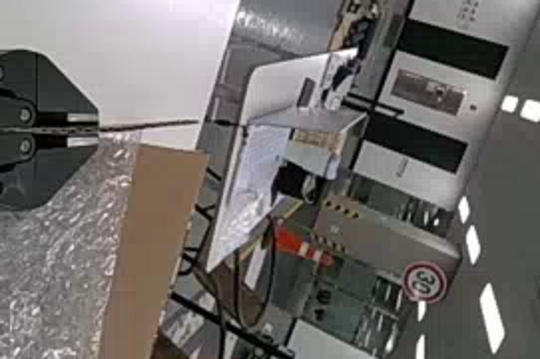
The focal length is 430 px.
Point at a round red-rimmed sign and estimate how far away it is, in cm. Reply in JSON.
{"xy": [425, 278], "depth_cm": 457.5}
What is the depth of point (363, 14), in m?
4.962
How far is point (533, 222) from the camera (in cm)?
482.6
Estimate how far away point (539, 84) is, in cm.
688.0
